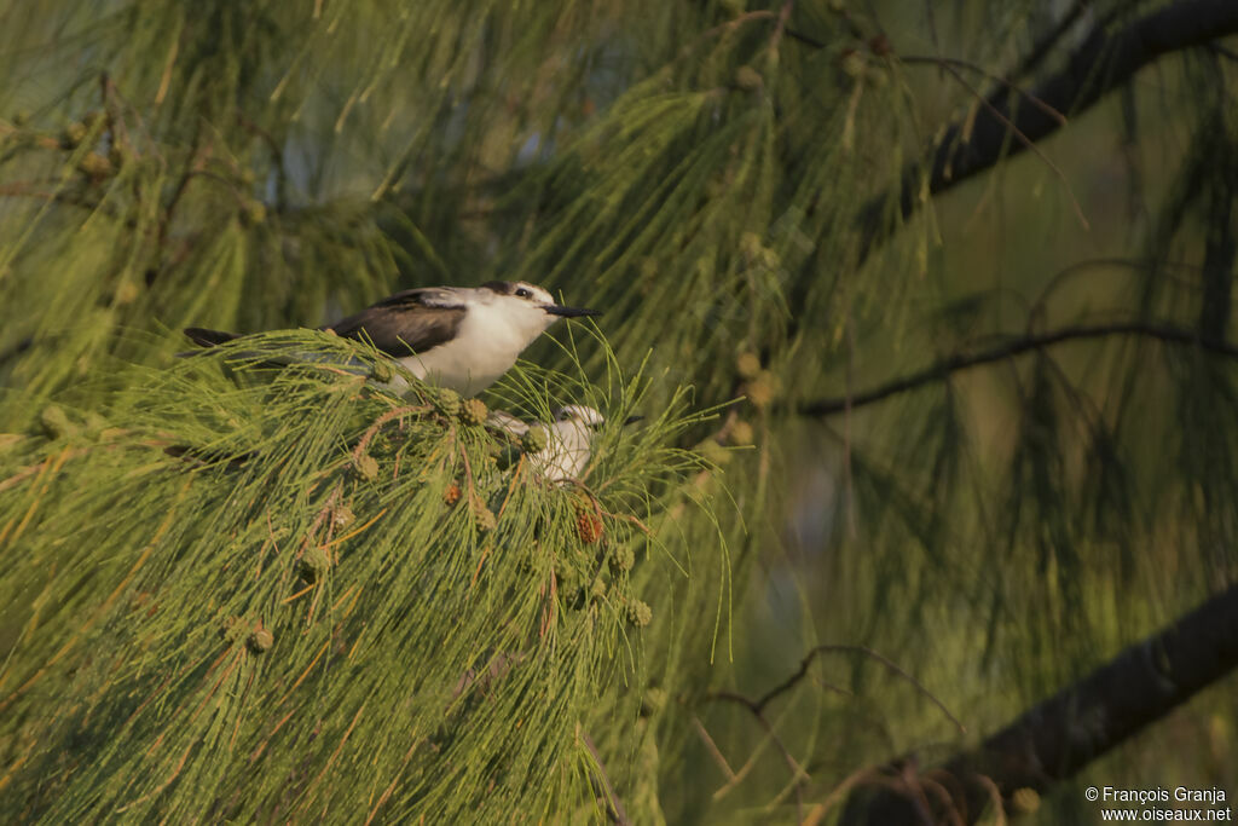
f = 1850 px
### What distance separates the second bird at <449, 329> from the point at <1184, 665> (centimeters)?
62.3 centimeters

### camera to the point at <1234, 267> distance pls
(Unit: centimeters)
145.4 centimeters

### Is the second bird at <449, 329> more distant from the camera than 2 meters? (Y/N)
N

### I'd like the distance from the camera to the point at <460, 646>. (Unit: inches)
39.7 inches

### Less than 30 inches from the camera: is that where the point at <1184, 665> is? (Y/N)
N

